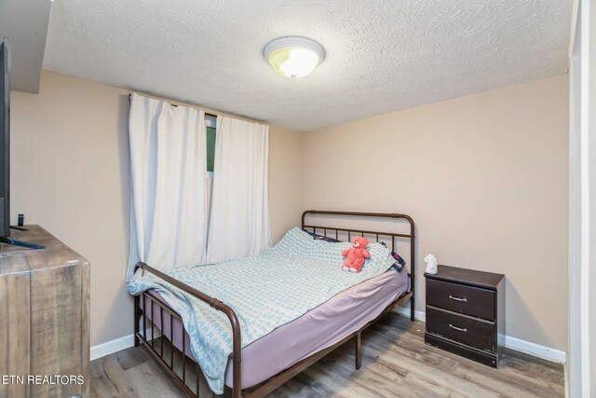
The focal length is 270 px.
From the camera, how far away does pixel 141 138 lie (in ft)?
8.11

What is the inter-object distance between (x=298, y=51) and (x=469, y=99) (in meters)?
1.88

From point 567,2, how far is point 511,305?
2.26m

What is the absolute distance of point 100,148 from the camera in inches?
92.7

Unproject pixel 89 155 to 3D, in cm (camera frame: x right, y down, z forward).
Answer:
(-175, -37, 230)

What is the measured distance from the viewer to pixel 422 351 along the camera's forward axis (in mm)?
2371

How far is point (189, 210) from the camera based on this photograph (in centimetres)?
281

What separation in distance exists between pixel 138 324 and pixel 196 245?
0.84 m

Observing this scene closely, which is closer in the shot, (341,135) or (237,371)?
(237,371)

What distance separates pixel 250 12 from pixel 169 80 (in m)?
1.17

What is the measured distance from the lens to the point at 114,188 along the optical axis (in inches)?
95.8

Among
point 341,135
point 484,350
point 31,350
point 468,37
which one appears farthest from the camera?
point 341,135

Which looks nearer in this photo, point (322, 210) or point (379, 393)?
point (379, 393)

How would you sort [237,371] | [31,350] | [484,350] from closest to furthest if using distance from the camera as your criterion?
[31,350] → [237,371] → [484,350]

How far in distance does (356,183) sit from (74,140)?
288cm

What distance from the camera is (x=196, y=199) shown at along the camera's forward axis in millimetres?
2861

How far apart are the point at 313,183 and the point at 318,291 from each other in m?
2.13

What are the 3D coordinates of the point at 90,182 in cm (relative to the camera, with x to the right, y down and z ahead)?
(-174, -14, 231)

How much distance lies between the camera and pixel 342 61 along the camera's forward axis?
196 centimetres

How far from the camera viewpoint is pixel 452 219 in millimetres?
2742

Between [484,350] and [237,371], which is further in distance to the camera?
[484,350]

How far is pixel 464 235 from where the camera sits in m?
2.67

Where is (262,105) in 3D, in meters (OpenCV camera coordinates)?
(-0.38, -0.98, 2.90)
